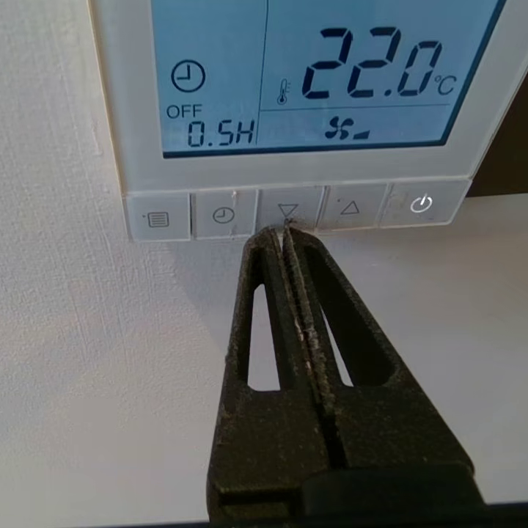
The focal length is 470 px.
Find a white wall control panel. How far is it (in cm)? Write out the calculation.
Location: (124, 110)
Edge pixels: (110, 120), (501, 120)
Apparent span = 501 - 110 = 391 px
Real span ≈ 8.1 cm
Depth = focal length · real span / apparent span = 470 · 8.1 / 391 = 9.7 cm
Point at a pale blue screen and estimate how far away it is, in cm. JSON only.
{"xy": [314, 74], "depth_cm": 8.7}
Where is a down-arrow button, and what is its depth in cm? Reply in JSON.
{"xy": [289, 208], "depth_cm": 11.1}
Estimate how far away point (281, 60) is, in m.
0.085
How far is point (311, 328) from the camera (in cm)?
9.3
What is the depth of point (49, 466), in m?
0.235
